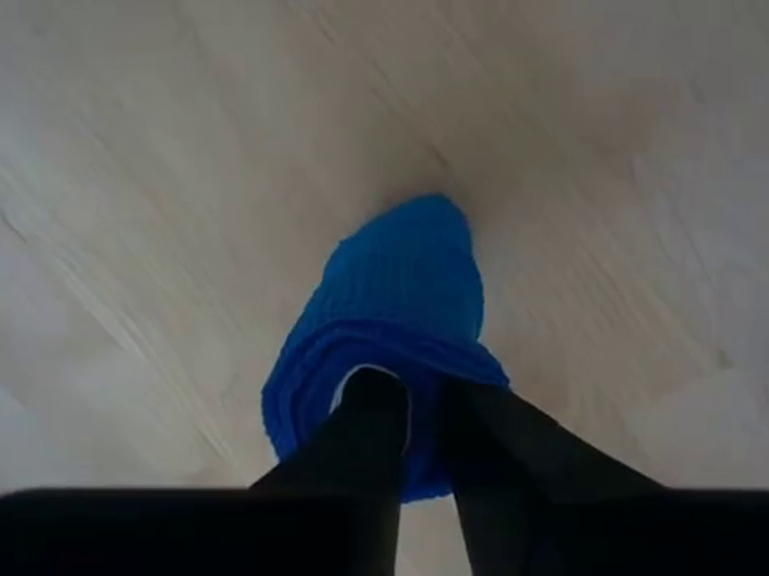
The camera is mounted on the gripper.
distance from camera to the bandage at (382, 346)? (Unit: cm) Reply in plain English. Maybe 9 cm.
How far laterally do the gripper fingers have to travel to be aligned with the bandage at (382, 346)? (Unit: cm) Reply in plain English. From here, 1 cm to the left.
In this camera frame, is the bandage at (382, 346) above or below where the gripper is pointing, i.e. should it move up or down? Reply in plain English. Go up to aim at the bandage at (382, 346).
